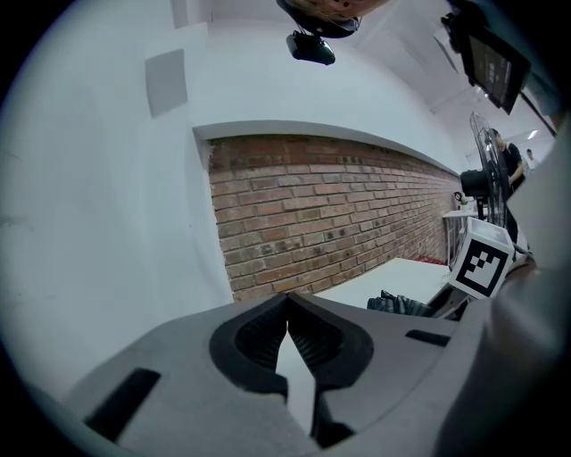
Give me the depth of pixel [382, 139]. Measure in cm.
66.8 cm

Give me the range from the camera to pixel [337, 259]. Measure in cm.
67.8 cm

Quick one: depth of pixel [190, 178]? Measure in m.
0.357 m

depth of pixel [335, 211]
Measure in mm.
685 mm

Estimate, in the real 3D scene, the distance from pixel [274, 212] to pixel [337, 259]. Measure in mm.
409 mm

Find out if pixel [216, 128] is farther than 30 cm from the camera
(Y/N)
Y

